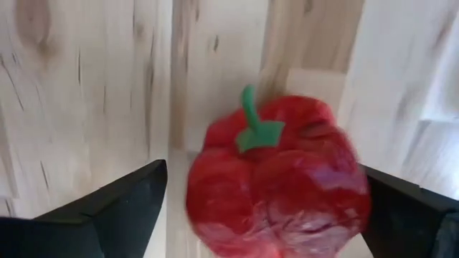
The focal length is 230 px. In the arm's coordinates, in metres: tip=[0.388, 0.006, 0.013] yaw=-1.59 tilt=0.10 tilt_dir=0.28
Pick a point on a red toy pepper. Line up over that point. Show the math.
Red toy pepper: at (280, 180)
Going straight down, the gripper lands at: (256, 169)
Offset right in the picture ≈ 0.006 m
Offset up in the picture ≈ 0.011 m (measured parallel to the ground, though from here the point appears below the landing spot)
Picture right, in the arm's axes = (cos(yaw), sin(yaw)) = (cos(-1.59), sin(-1.59)) = (-0.019, -1.000)
Picture up, in the arm's axes = (-sin(yaw), cos(yaw)) = (1.000, -0.019)
Move = offset right × picture right + offset up × picture up = 0.006 × (-0.019, -1.000) + 0.011 × (1.000, -0.019) = (0.011, -0.006) m
New position = tip + move = (0.388, 0.006) + (0.011, -0.006) = (0.399, 0.000) m
Length of the move = √(0.011² + (-0.006)²) = 0.013 m
Lined up before moving (within 0.02 m)? 0.013 < 0.02, so yes
